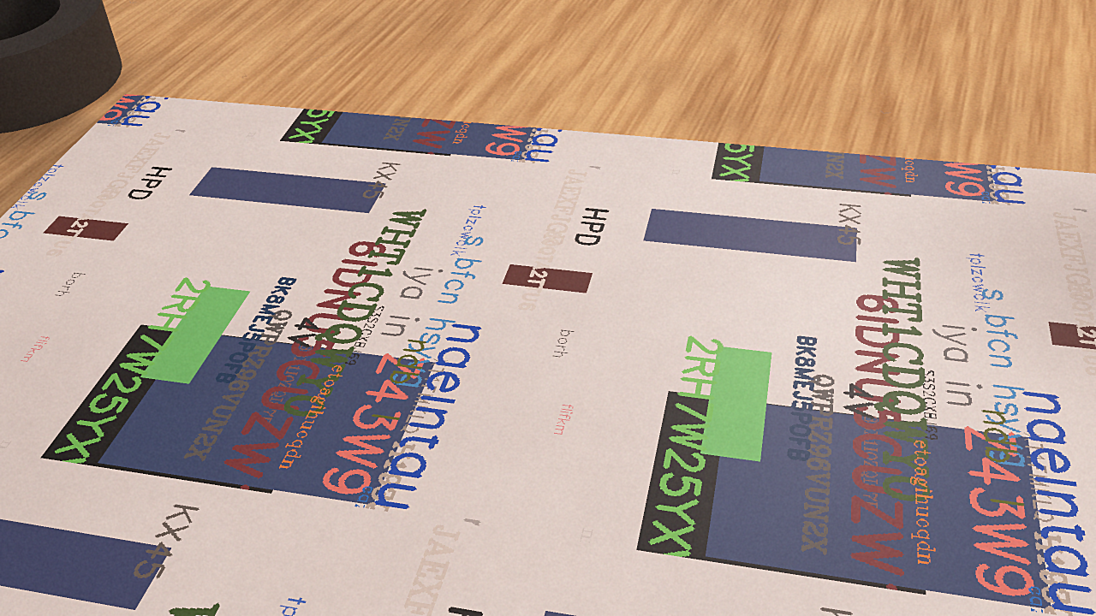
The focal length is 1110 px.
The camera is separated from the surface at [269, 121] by 25.2 cm.
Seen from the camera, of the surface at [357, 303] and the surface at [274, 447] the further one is the surface at [357, 303].
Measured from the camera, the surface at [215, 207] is 22.6 cm away.
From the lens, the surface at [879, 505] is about 16.1 cm away.
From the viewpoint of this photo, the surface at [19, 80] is 26.6 cm away.
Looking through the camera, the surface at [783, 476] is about 16.6 cm away.
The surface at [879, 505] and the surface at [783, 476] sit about 1.4 cm from each other.
